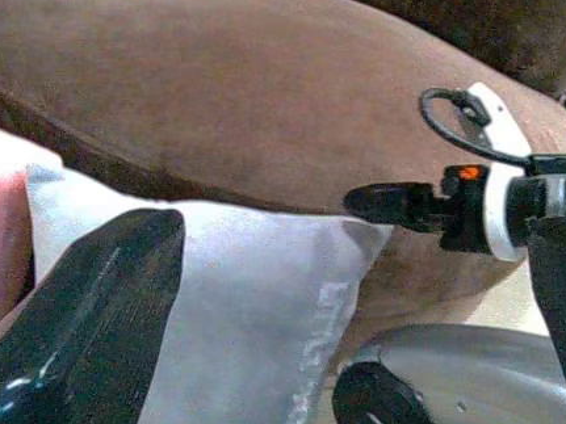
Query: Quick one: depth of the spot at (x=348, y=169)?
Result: approx. 464 millimetres
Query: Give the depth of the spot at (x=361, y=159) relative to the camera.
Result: approx. 472 millimetres
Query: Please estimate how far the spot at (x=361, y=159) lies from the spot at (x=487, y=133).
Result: approx. 162 millimetres
